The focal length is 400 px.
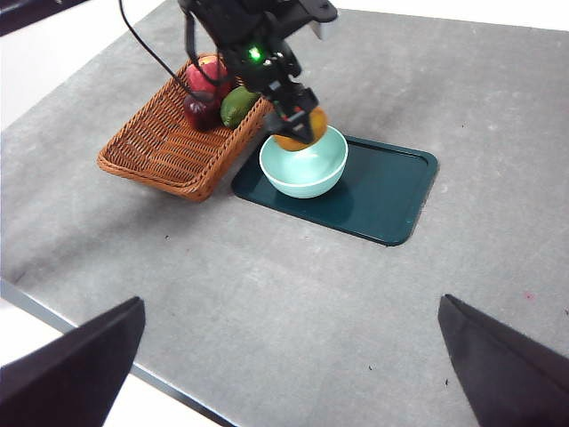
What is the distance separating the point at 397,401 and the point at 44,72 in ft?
2.947

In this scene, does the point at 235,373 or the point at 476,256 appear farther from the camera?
the point at 476,256

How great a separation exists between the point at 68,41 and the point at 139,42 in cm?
14.5

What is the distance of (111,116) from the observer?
29.91 inches

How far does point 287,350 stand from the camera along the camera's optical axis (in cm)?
44.0

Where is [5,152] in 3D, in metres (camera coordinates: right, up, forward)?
(-0.530, 0.111, 0.745)

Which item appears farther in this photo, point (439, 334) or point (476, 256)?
point (476, 256)

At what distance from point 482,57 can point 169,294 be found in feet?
2.067

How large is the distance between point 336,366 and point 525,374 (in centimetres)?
36.2

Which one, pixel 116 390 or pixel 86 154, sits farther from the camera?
pixel 86 154

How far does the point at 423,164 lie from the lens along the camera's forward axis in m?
0.563

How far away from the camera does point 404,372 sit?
1.336 ft

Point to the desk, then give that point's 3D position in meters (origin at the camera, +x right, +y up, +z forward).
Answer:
(268,285), at (-0.029, -0.089, 0.491)

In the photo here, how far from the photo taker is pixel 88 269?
0.552 m

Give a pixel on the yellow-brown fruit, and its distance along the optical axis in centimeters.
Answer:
(316, 125), 48.9 centimeters

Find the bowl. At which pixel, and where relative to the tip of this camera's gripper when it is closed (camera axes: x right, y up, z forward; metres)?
(307, 170), offset (0.021, 0.090, 0.449)

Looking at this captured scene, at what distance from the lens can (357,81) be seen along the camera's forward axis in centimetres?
70.4

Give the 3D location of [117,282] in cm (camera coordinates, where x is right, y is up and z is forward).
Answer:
(-22.9, -9.2, 53.0)

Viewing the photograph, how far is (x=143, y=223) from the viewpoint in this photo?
1.922 ft

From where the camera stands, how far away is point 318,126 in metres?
0.493
